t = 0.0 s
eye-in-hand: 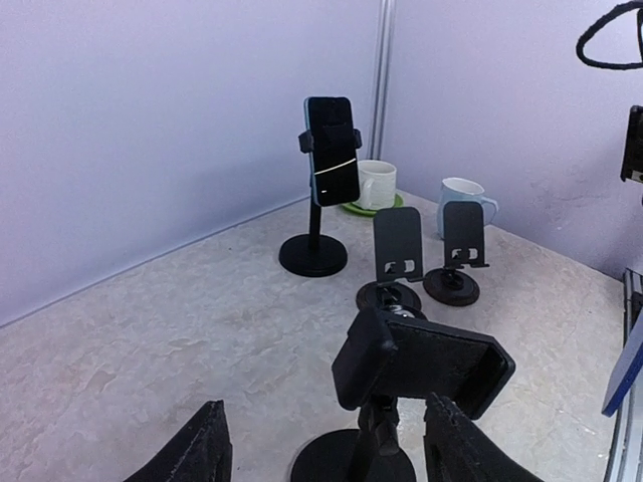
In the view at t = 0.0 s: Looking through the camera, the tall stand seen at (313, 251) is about 59 centimeters away.
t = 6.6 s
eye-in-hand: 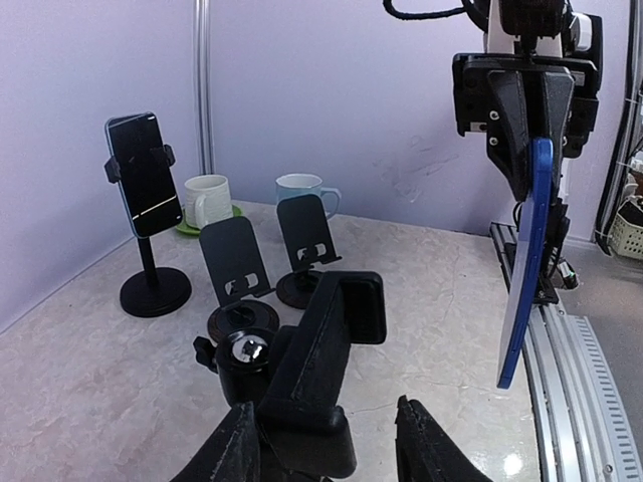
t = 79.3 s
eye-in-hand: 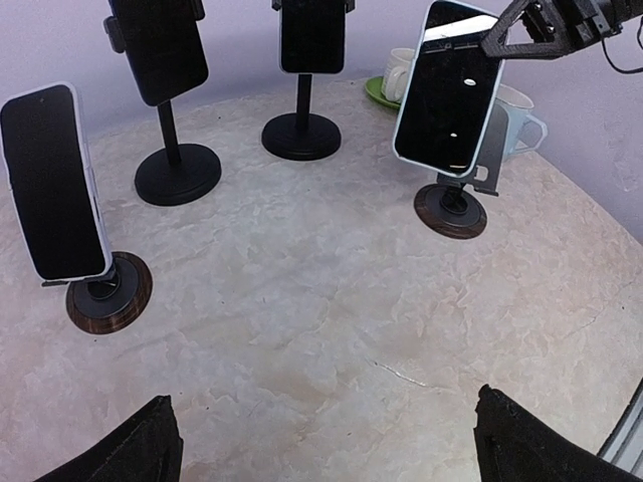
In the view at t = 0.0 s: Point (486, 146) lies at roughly 77 centimeters from the camera.
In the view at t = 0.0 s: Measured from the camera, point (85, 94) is 40 centimeters away.
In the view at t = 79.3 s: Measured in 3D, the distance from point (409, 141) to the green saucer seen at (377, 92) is 37 centimeters.
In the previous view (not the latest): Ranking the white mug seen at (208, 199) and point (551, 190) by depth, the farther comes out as the white mug seen at (208, 199).
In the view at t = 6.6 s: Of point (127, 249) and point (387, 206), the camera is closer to point (127, 249).
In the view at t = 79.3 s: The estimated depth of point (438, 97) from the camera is 27 centimeters.
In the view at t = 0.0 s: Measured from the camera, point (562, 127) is 62 centimeters away.
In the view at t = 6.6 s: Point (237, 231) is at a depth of 40 centimeters.
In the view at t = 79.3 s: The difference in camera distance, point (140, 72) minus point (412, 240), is -11 centimeters.
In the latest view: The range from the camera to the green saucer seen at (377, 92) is 61 centimeters.
